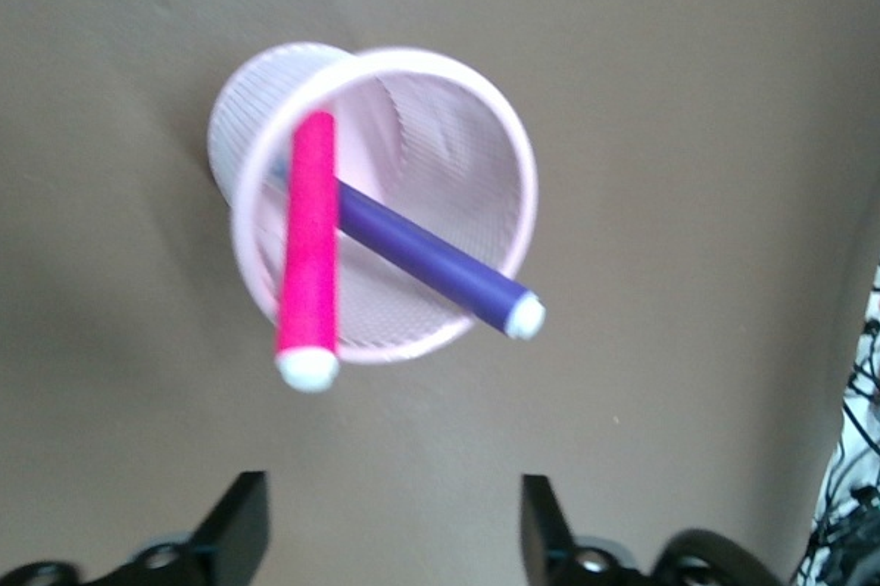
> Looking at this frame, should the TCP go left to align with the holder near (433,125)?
no
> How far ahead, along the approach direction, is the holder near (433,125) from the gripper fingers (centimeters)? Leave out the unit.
6.3
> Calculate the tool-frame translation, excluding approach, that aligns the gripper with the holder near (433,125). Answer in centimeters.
1.0 to the right; 11.5 up
